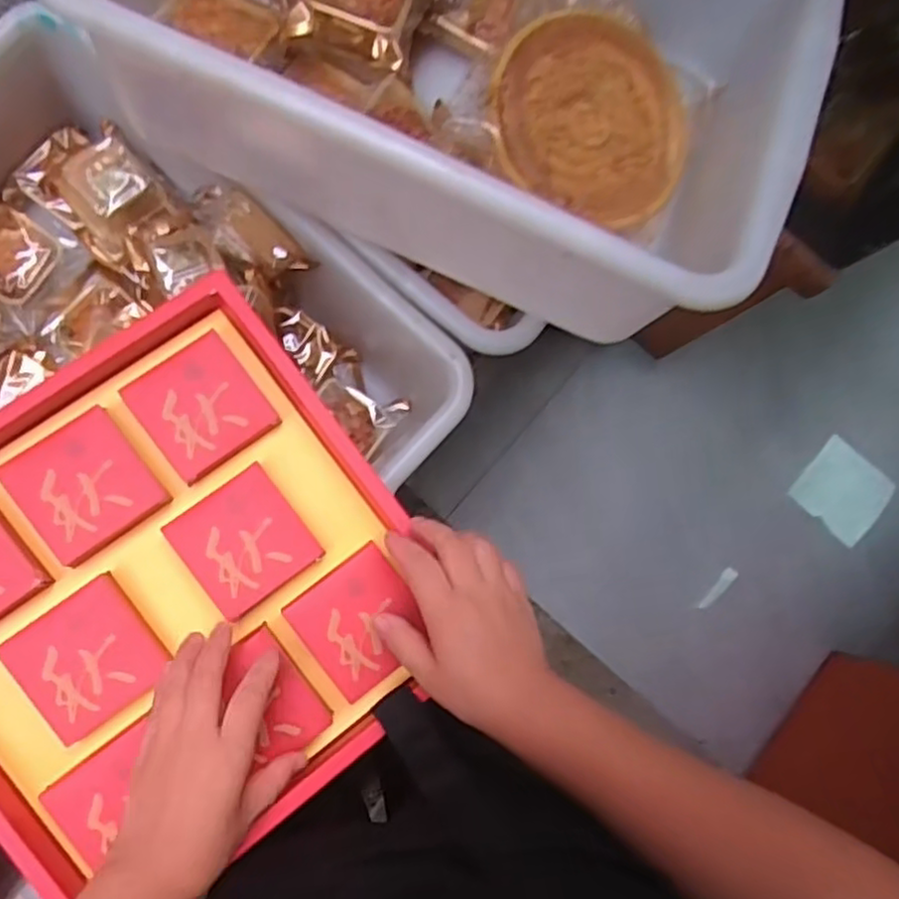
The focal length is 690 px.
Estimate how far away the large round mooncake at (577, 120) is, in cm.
57.7
